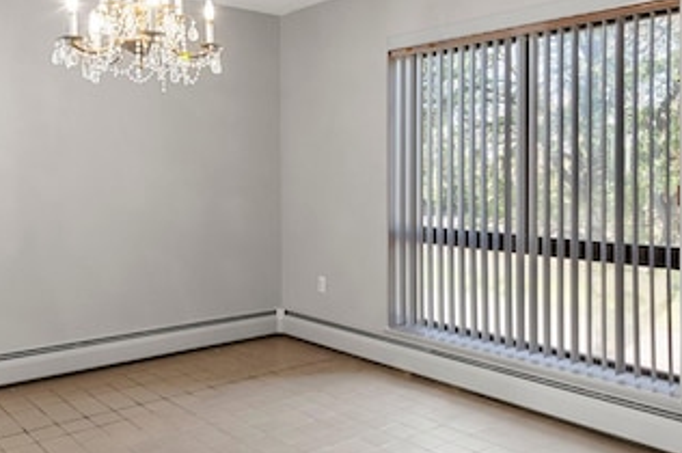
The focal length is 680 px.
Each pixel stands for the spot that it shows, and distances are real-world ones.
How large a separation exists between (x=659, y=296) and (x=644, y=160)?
0.68 metres

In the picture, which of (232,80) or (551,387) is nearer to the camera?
(551,387)

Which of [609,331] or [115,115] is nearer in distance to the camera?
[609,331]

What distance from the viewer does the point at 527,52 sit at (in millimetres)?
3952

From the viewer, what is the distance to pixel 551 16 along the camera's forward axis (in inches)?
149

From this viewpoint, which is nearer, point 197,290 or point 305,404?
point 305,404

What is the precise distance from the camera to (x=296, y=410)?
3.92m

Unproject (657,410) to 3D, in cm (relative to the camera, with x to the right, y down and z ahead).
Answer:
(151, 89, 348)

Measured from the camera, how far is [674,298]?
3473mm

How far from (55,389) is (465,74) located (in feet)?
10.7

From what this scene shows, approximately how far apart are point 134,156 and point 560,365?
3.07m

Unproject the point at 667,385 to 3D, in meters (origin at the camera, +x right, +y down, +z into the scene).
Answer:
(1.59, 0.77, 3.54)

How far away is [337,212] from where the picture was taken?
203 inches

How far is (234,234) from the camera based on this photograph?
534 cm

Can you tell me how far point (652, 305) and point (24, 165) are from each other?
3.72 meters

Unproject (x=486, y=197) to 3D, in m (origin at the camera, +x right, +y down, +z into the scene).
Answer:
(0.87, -0.18, 4.23)

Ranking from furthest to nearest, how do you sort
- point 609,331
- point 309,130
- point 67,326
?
1. point 309,130
2. point 67,326
3. point 609,331

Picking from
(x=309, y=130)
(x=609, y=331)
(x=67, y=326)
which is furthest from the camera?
(x=309, y=130)

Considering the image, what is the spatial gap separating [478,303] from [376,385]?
0.83m

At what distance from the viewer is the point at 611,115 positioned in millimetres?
3589

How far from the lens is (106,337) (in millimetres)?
4655

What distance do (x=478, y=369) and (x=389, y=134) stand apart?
1.65 m

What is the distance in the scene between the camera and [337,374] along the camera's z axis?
4.65 metres
